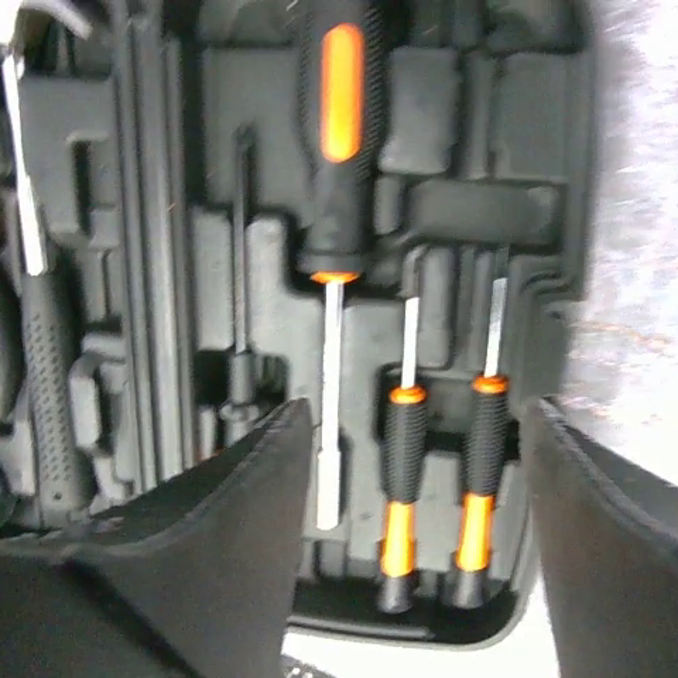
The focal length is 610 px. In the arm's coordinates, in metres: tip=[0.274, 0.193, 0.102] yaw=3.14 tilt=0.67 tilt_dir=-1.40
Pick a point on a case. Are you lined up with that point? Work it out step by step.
Case: pixel (140, 95)
Going straight down, the gripper lands at: (446, 343)
Offset right in the image: about -0.102 m
Offset up in the image: about 0.085 m
Image right, in the arm's axes = (cos(yaw), sin(yaw)) = (cos(3.14), sin(3.14)) = (-1.000, 0.002)
Image up, in the arm's axes = (-sin(yaw), cos(yaw)) = (-0.002, -1.000)
Move = offset right * image right + offset up * image up = -0.102 * (-1.000, 0.002) + 0.085 * (-0.002, -1.000) = (0.102, -0.085) m
Target = tip + move = (0.274, 0.193) + (0.102, -0.085) = (0.376, 0.108) m
Length of the move = sqrt(0.102^2 + (-0.085)^2) = 0.133 m
Lined up (within 0.02 m)? 0.133 >= 0.02, so no
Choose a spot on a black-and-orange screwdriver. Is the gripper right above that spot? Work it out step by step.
Black-and-orange screwdriver: pixel (489, 430)
Going straight down, the gripper lands at: (446, 343)
Offset right in the image: about 0.016 m
Offset up in the image: about -0.032 m
Image right, in the arm's axes = (cos(yaw), sin(yaw)) = (cos(3.14), sin(3.14)) = (-1.000, 0.002)
Image up, in the arm's axes = (-sin(yaw), cos(yaw)) = (-0.002, -1.000)
Move = offset right * image right + offset up * image up = 0.016 * (-1.000, 0.002) + (-0.032) * (-0.002, -1.000) = (-0.016, 0.032) m
Target = tip + move = (0.274, 0.193) + (-0.016, 0.032) = (0.258, 0.225) m
Length of the move = sqrt((-0.016)^2 + 0.032^2) = 0.036 m
Lined up (within 0.02 m)? 0.036 >= 0.02, so no
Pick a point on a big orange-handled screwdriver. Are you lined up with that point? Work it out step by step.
Big orange-handled screwdriver: pixel (343, 105)
Going straight down, the gripper lands at: (446, 343)
Offset right in the image: about -0.031 m
Offset up in the image: about 0.079 m
Image right, in the arm's axes = (cos(yaw), sin(yaw)) = (cos(3.14), sin(3.14)) = (-1.000, 0.002)
Image up, in the arm's axes = (-sin(yaw), cos(yaw)) = (-0.002, -1.000)
Move = offset right * image right + offset up * image up = -0.031 * (-1.000, 0.002) + 0.079 * (-0.002, -1.000) = (0.031, -0.079) m
Target = tip + move = (0.274, 0.193) + (0.031, -0.079) = (0.305, 0.114) m
Length of the move = sqrt(0.031^2 + (-0.079)^2) = 0.085 m
Lined up (within 0.02 m)? 0.085 >= 0.02, so no
